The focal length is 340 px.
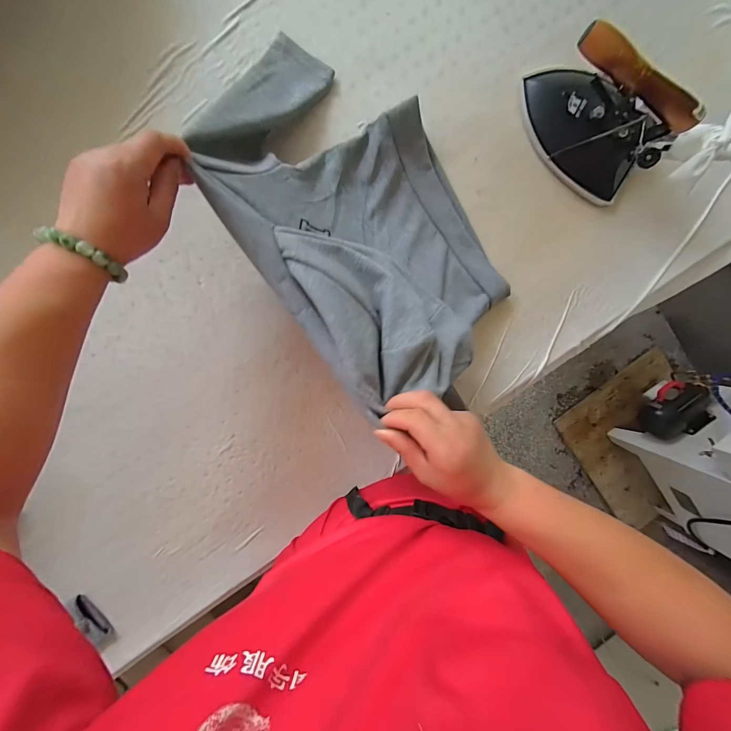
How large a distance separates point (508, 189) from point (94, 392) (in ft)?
2.12

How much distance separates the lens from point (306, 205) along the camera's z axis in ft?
1.39

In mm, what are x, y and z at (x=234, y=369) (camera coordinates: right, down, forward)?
(-189, 6, 491)

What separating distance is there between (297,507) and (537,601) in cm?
33.5

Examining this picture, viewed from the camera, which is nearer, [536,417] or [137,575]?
[137,575]

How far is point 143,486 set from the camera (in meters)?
0.50

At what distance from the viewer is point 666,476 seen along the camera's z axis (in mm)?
1279

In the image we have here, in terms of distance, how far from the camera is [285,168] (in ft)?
1.36

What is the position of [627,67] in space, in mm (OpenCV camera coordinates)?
(300, -341, 389)

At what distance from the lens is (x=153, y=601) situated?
508 millimetres

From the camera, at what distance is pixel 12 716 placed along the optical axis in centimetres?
16.3

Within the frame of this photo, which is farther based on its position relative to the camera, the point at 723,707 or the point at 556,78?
the point at 556,78

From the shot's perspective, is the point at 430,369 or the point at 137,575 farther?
the point at 137,575

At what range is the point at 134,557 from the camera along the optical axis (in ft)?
1.67

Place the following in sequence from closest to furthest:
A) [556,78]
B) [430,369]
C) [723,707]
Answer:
[723,707] → [430,369] → [556,78]

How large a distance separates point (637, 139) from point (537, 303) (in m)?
0.25

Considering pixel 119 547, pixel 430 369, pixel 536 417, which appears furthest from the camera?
pixel 536 417

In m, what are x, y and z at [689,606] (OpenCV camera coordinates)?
(0.239, 0.178, 0.251)

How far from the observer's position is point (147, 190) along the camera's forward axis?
30.8 centimetres

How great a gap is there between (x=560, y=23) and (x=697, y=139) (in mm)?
248

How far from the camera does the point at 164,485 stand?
1.644 feet

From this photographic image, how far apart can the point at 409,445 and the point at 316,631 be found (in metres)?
0.16

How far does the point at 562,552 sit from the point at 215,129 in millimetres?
548
